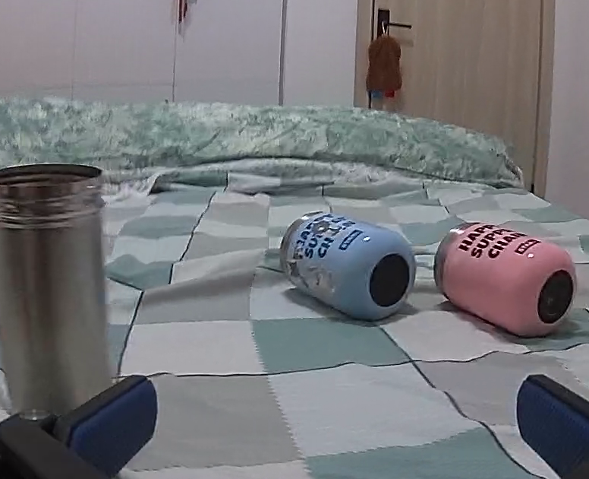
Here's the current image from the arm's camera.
In this image, the depth of the point at [17, 271] is roughly 24.1 cm.
Seen from the camera, the point at [281, 143] lies at a depth of 112.5 cm.
Of the point at [230, 37] and the point at [444, 431], the one farther from the camera is the point at [230, 37].
Looking at the point at [319, 198] and the point at [15, 195], the one further back is the point at [319, 198].
From the point at [281, 143] to the point at [319, 198] it is 18.5 cm.
